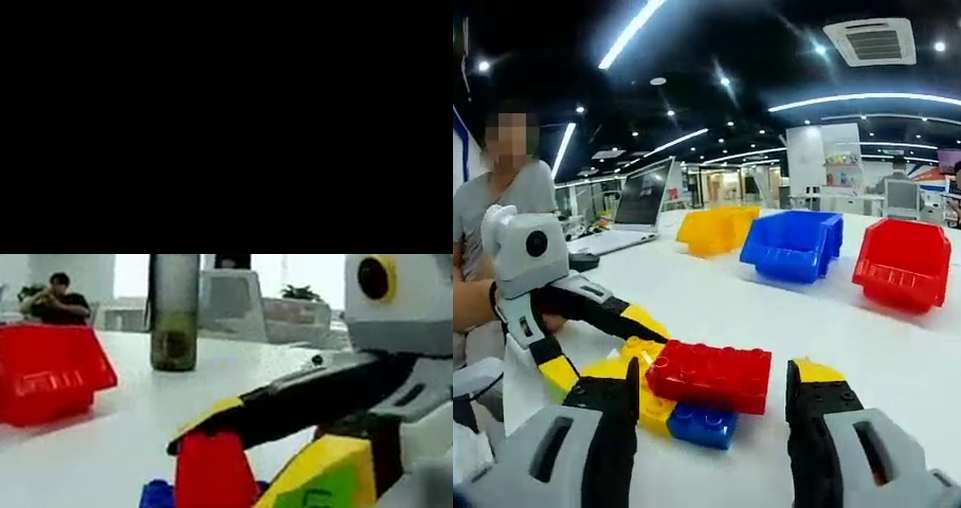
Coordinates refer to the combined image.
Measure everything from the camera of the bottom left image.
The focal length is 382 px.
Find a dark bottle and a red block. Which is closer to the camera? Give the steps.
Dark bottle: at (176, 298), depth ≈ 55.3 cm
Red block: at (210, 487), depth ≈ 14.2 cm
Comparison: 14.2 < 55.3
Answer: red block
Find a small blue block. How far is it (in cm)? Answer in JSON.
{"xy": [157, 499], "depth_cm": 16.1}
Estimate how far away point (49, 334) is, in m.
0.395
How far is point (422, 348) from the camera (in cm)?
17.2
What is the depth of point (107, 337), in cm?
102.2
